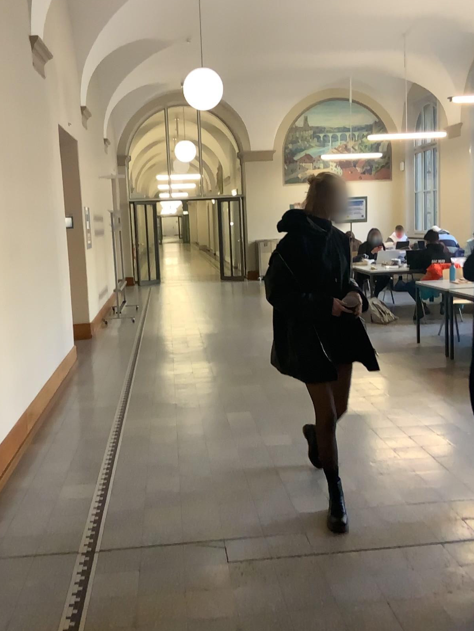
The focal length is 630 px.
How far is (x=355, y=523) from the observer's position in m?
3.22

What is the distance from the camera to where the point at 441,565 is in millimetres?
2833

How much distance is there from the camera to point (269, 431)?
4.59 meters

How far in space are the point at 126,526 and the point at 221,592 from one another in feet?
2.49

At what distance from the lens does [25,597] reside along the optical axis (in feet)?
8.74

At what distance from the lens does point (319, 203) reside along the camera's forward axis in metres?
3.31

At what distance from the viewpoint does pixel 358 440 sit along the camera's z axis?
4.32 m

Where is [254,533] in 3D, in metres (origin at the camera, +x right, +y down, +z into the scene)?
(0.08, 1.06, 3.15)

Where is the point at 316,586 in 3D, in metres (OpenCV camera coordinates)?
(0.33, 1.13, 2.71)

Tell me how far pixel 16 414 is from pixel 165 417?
1.12m

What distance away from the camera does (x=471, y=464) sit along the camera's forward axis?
389 cm

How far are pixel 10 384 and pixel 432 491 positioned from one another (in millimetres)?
2713

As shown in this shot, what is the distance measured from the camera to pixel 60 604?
262cm

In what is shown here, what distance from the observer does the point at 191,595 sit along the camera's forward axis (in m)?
2.66

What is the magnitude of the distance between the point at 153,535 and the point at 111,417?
6.33 feet

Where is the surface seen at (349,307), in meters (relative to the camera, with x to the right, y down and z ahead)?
(0.59, -0.05, 3.38)
